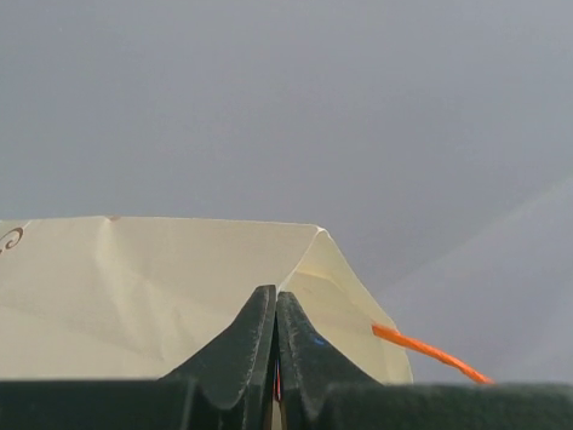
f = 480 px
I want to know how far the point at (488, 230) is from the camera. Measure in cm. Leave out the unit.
88.1
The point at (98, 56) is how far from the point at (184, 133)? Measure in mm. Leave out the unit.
137
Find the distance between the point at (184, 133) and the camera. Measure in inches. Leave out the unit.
23.9
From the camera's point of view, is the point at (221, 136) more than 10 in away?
Yep
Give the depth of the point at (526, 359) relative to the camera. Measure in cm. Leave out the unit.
75.9
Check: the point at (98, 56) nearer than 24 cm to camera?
Nope
